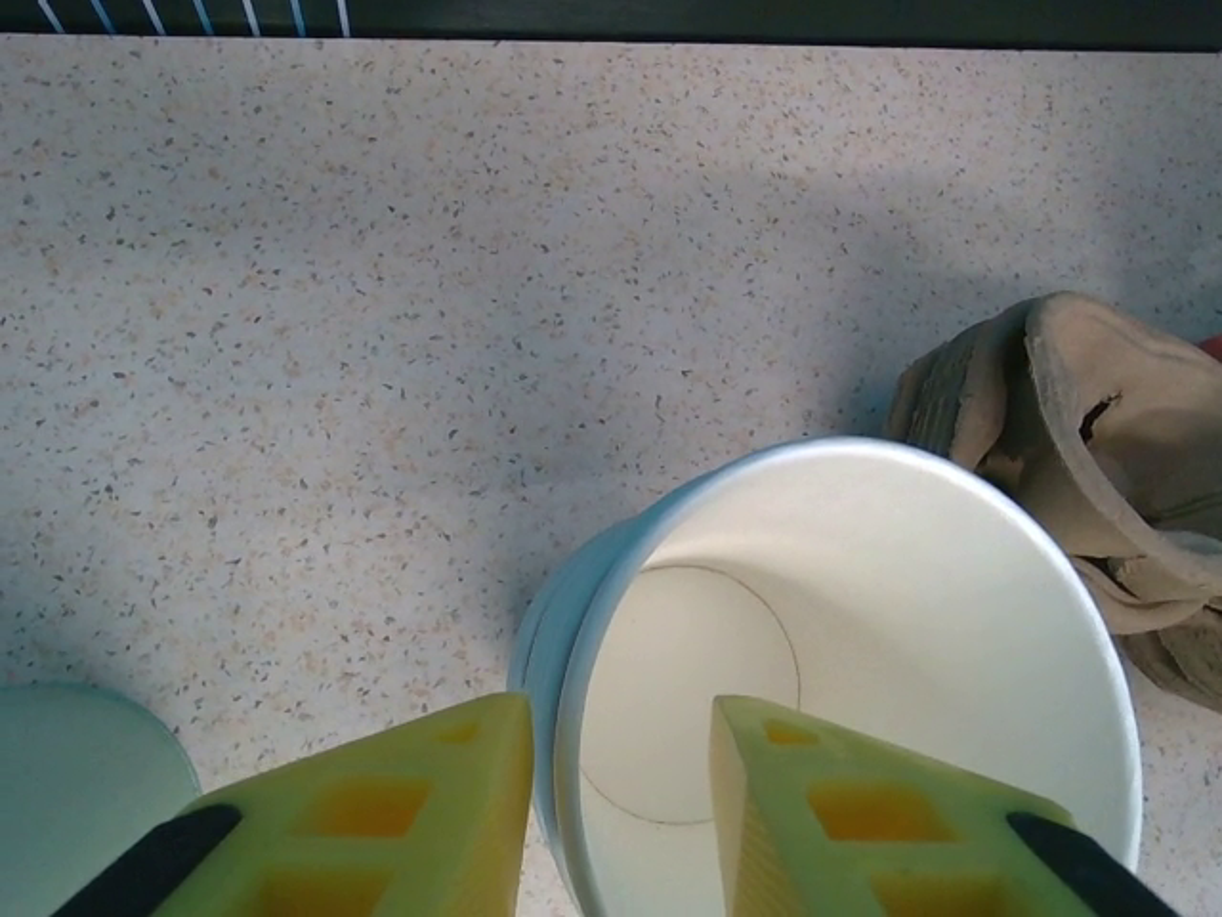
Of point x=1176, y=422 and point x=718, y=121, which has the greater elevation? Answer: point x=1176, y=422
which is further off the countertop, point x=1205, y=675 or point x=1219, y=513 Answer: point x=1219, y=513
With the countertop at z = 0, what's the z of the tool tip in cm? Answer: approximately 19.6 cm
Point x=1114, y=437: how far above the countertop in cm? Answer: approximately 7.8 cm
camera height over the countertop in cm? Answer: approximately 29.2 cm
